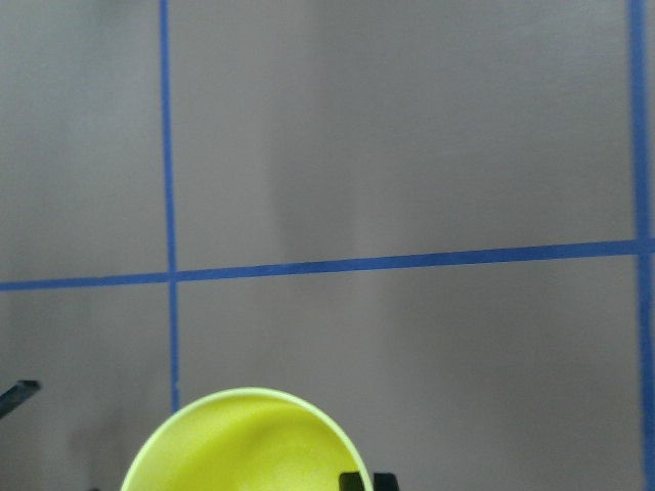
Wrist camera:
> From the surface at <594, 308>, how far is the surface at <351, 261> (millimeters)?
182
> how far away is the surface at <512, 386> from the camera in this shot
Measure in millimeters.
349
> The surface at <645, 315> closer than 600 mm to the lens?
yes
> In this picture, how far from the camera is the surface at <504, 247> (millimeters)?
353
